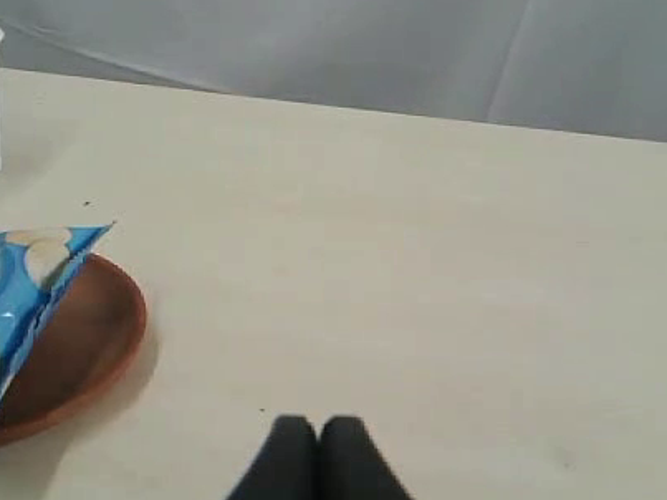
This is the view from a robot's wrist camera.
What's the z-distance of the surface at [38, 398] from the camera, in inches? 14.4in
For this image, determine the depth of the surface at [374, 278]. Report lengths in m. 0.478m
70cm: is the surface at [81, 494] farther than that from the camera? no
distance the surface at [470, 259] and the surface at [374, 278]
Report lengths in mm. 68mm
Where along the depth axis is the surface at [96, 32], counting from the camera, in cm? 85.2cm
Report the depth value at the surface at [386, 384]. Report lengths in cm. 40.2cm
